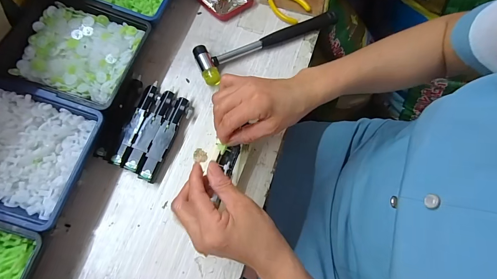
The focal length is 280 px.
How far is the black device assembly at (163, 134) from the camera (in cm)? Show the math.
Edges: (184, 98), (143, 179)
Physical span across the line of sight ≈ 12.4 cm
Apparent span = sqrt((184 - 143)^2 + (179 - 98)^2) = 91 px
Distance from the camera = focal length * physical span / apparent span = 280 * 12.4 / 91 = 38.2 cm
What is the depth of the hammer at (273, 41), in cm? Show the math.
Edges: (194, 56), (336, 20)
Physical span across the line of sight ≈ 22.9 cm
Apparent span = sqrt((336 - 194)^2 + (56 - 20)^2) = 146 px
Distance from the camera = focal length * physical span / apparent span = 280 * 22.9 / 146 = 43.9 cm
